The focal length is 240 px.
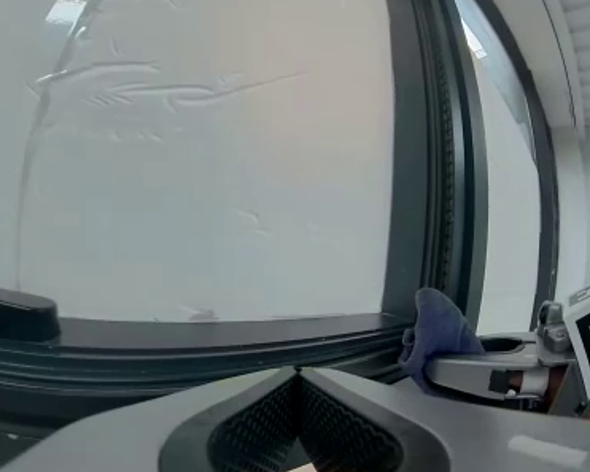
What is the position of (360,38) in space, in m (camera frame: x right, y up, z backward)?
(0.098, 0.300, -0.306)

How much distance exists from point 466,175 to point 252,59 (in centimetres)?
28.7

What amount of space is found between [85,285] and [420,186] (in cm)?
36.4

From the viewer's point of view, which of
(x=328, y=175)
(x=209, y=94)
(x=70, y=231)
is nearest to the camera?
(x=70, y=231)

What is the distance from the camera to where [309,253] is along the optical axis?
25.1 centimetres

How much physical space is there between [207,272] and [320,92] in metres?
0.236

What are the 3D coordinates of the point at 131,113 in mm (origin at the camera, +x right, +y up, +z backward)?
(-133, 103, -166)

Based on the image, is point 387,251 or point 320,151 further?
point 387,251

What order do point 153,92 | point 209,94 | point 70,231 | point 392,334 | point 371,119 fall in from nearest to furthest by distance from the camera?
point 70,231 → point 153,92 → point 209,94 → point 392,334 → point 371,119

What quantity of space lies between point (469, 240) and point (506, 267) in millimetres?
655

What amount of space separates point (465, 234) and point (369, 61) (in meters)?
0.282

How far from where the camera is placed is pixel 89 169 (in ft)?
0.494

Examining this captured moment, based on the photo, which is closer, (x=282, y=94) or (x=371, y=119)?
(x=282, y=94)

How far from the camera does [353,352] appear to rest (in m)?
0.202

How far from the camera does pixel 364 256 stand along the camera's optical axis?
11.60 inches

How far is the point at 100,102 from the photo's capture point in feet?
0.499

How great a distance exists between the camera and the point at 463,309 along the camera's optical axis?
0.831 ft

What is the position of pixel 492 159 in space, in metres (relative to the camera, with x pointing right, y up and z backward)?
(0.602, 0.245, -0.607)

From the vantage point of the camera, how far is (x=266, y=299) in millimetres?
226

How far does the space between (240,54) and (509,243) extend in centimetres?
95.8

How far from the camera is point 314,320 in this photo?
0.806 feet

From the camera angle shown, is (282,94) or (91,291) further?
(282,94)

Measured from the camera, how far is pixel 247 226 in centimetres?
21.7
